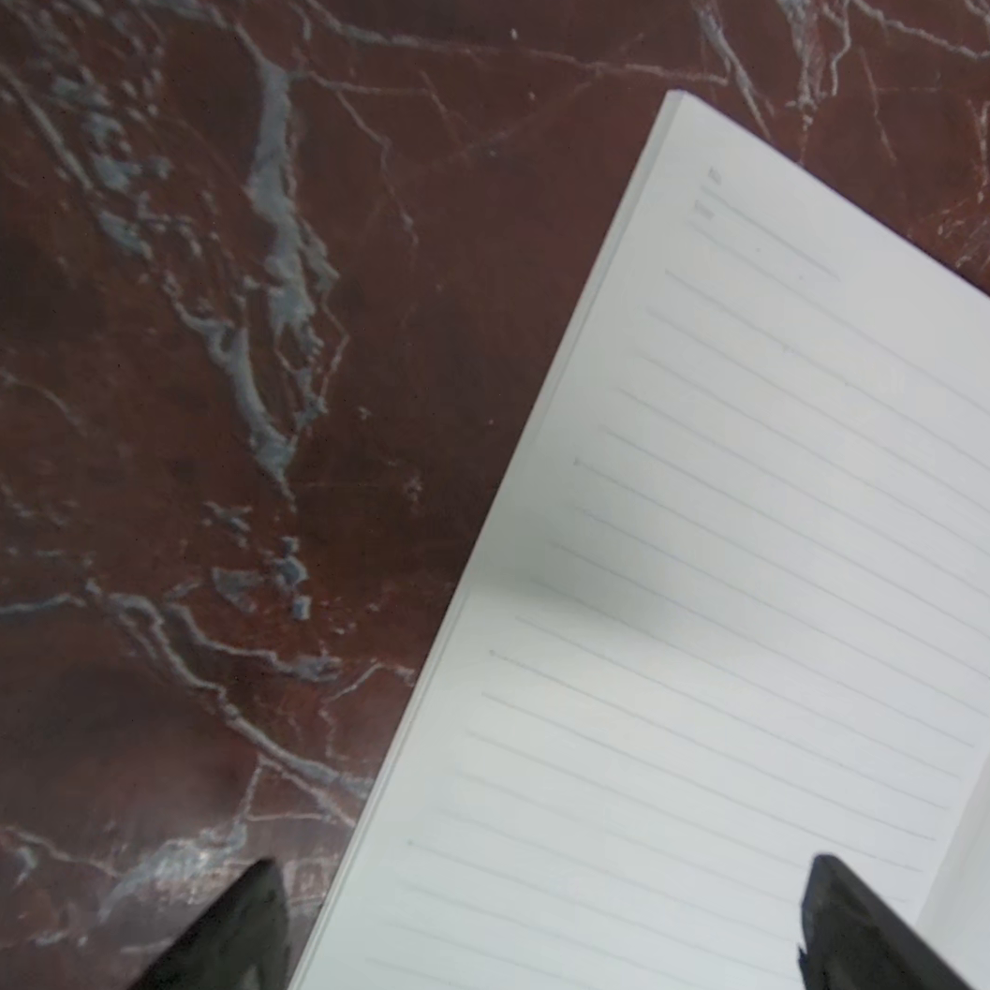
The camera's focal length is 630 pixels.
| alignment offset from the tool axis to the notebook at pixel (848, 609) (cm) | right 7.4 and up 0.3 |
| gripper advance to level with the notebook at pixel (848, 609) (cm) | 6.5 |
